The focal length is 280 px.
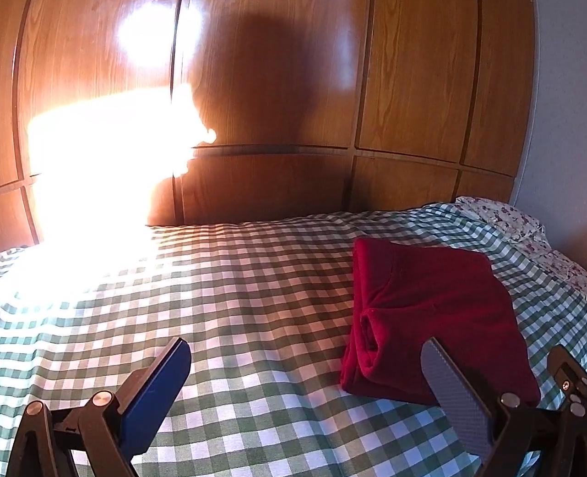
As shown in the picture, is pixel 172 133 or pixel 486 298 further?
pixel 172 133

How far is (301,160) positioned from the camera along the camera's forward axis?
0.601m

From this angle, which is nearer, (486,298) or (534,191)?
(486,298)

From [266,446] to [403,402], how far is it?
132 mm

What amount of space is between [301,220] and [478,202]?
57.2cm

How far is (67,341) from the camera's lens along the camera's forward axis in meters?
0.244

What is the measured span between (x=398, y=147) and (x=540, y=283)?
467mm

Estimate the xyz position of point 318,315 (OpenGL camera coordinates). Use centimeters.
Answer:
(3.0, -9.2, -32.9)

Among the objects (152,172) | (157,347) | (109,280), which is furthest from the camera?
(152,172)

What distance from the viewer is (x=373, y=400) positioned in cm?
22.4

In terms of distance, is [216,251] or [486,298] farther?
[216,251]

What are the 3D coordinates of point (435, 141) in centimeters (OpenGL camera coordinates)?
(37.9, 27.0, -67.2)

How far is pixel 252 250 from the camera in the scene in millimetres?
454

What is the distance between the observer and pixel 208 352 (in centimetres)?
26.7

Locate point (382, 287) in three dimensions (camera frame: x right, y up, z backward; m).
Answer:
(0.091, -0.050, -0.281)

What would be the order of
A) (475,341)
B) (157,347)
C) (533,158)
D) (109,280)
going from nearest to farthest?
(475,341) < (157,347) < (109,280) < (533,158)

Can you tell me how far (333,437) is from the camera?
193mm

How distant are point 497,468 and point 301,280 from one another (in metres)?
0.360

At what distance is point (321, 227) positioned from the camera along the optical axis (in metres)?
0.536

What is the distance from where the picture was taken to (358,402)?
8.71 inches

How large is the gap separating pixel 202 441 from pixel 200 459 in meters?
0.017

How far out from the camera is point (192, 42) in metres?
0.423

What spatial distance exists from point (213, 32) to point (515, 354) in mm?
667
